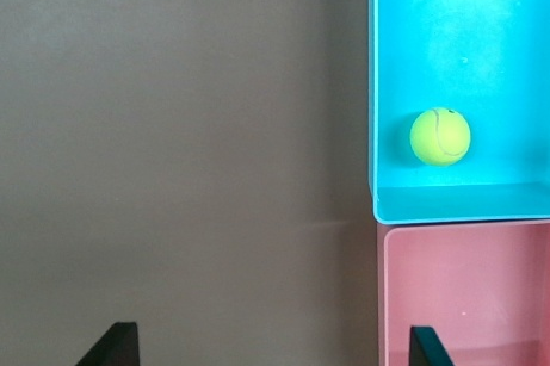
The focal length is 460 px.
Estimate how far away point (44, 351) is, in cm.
60.7
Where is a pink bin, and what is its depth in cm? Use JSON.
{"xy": [508, 291], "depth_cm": 60.0}
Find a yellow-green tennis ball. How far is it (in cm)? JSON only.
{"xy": [439, 136], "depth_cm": 49.6}
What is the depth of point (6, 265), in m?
0.580
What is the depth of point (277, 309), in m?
0.600
